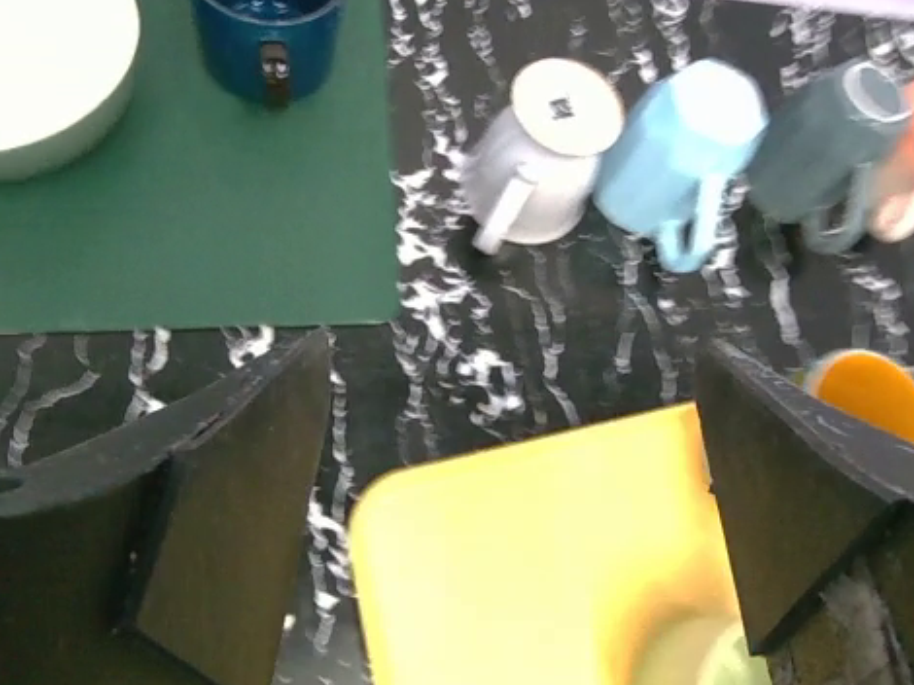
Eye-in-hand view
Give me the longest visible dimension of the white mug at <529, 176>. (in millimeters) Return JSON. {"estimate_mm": 125}
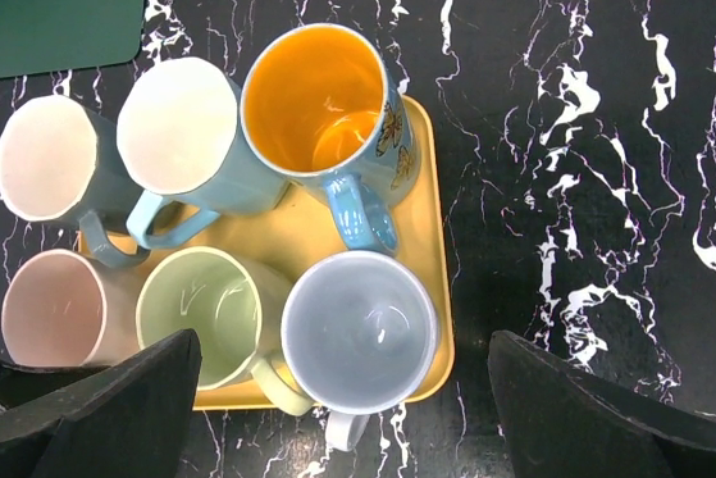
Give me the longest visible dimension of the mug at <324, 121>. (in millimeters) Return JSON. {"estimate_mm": 130}
